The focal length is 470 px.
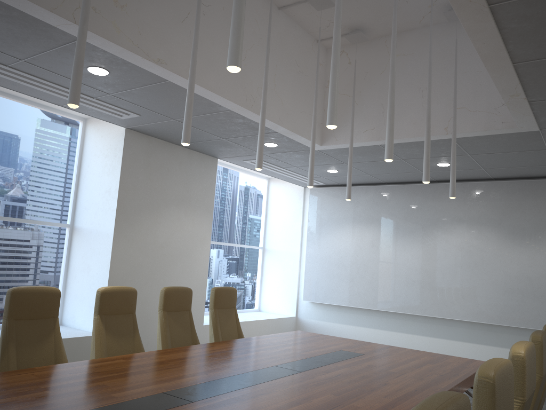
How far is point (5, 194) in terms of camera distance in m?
6.41

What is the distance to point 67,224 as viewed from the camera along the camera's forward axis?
23.3 ft

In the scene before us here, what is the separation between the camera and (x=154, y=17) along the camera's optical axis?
440 centimetres

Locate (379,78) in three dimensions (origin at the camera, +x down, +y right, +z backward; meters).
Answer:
(-1.76, 1.48, -6.59)

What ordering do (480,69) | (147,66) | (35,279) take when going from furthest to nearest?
(35,279)
(480,69)
(147,66)

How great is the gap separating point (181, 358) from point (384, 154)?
462cm

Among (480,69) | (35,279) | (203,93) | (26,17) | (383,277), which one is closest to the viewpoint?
(26,17)

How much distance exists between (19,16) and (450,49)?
4902 millimetres

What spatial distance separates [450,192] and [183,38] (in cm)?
341

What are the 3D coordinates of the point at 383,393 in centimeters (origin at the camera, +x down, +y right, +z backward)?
(130, 77, -328)

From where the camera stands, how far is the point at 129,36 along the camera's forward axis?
4.17m

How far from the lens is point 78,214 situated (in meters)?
7.15

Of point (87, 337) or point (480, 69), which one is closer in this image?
point (480, 69)

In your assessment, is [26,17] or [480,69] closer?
[26,17]

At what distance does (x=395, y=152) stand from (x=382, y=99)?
0.93 m

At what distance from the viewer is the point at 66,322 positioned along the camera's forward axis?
22.7 ft

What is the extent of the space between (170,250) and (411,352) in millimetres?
4014

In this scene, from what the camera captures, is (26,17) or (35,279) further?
(35,279)

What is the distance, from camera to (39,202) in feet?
22.3

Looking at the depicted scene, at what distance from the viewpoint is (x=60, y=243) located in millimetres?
7050

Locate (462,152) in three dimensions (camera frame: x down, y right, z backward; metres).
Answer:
(-0.75, 2.72, -6.80)

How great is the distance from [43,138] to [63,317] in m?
2.64

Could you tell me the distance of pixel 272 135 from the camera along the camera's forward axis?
6620 mm
